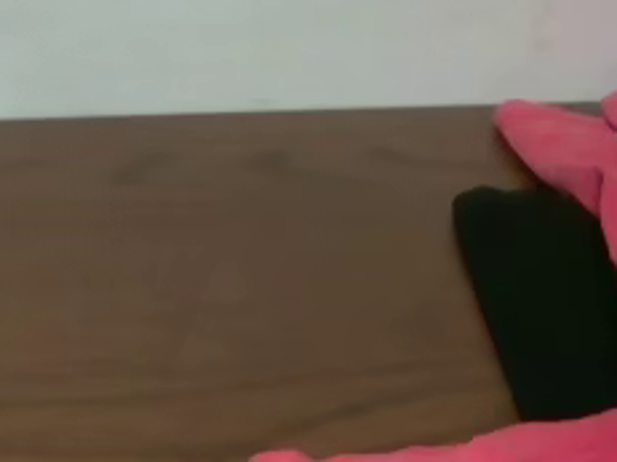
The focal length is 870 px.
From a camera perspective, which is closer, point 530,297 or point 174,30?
point 530,297

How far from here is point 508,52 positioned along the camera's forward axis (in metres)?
0.632

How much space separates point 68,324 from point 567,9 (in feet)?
1.350

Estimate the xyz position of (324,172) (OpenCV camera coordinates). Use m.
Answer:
(0.007, -0.036, 0.544)

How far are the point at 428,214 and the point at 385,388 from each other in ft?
0.510

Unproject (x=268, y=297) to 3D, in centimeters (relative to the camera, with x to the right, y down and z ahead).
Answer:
(-2.1, 3.2, 42.6)

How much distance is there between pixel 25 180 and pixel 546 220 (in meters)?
0.293

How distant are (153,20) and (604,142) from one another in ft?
0.934

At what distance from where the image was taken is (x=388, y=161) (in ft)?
1.852

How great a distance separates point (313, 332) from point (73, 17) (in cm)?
28.6

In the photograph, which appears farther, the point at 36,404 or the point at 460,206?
the point at 460,206

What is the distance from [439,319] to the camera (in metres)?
0.424

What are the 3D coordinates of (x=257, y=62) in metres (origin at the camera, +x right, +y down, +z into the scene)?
(-0.036, -0.115, 0.597)

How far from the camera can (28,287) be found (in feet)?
1.357

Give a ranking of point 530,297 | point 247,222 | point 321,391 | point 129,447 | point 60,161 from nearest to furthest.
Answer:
point 129,447
point 321,391
point 530,297
point 247,222
point 60,161

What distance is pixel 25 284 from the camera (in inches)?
16.36

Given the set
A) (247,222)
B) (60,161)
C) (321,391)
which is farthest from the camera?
(60,161)

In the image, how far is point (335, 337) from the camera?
1.325ft

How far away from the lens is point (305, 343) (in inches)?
15.66

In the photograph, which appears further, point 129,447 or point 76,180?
point 76,180

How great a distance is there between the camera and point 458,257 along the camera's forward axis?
1.550 ft

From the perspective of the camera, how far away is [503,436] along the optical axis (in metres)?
0.349

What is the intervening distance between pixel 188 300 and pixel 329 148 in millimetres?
193
